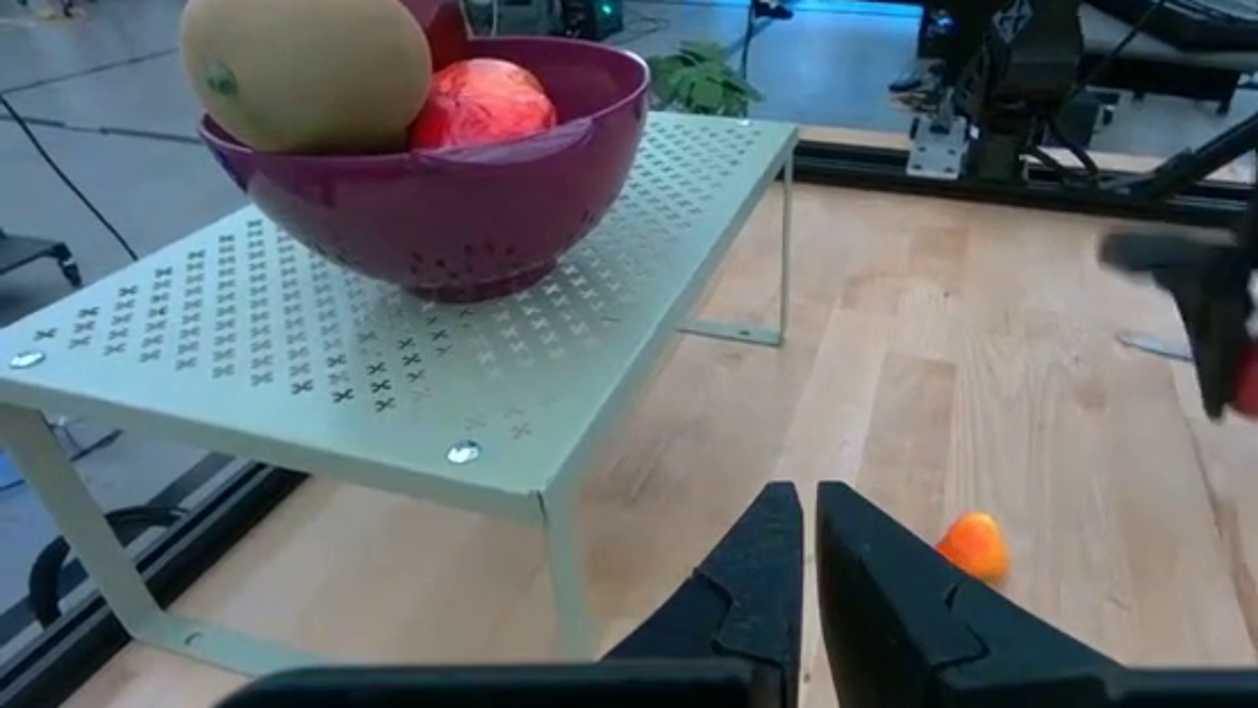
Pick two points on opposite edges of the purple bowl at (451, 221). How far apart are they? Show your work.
Real span ≈ 12.0 cm
Edge pixels: (285, 227), (646, 121)
Span in the image = √((646 − 285)² + (227 − 121)²) = 376 px
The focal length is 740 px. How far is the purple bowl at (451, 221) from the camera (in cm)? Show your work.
Distance = focal length × real span ÷ span in the image = 740 × 12.0 ÷ 376 = 23.6 cm
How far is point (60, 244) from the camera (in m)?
2.307
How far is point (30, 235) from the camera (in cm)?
253.6
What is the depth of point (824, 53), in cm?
402.7
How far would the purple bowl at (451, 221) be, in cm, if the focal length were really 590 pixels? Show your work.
Distance = focal length × real span ÷ span in the image = 590 × 12.0 ÷ 376 = 18.8 cm
